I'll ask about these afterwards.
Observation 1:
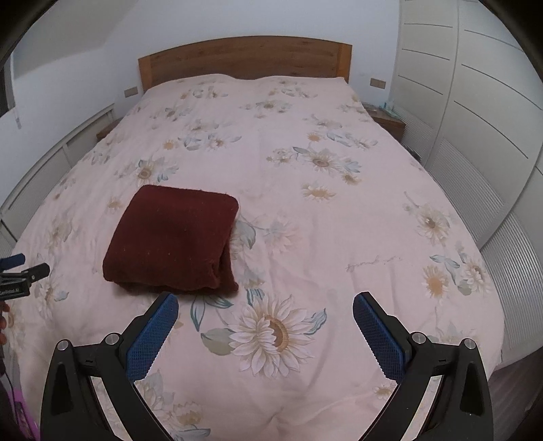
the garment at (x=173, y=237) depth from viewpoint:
32 cm
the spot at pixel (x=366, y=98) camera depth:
152 cm
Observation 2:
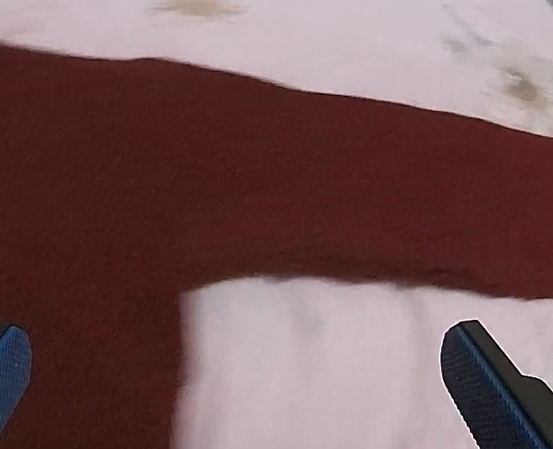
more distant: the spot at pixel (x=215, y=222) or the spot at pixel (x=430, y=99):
the spot at pixel (x=430, y=99)
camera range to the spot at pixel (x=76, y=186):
28 cm
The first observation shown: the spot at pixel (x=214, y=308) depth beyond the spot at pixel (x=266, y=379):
7 cm
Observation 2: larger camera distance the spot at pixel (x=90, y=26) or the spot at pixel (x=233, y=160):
the spot at pixel (x=90, y=26)
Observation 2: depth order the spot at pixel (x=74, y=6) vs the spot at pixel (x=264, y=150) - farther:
the spot at pixel (x=74, y=6)
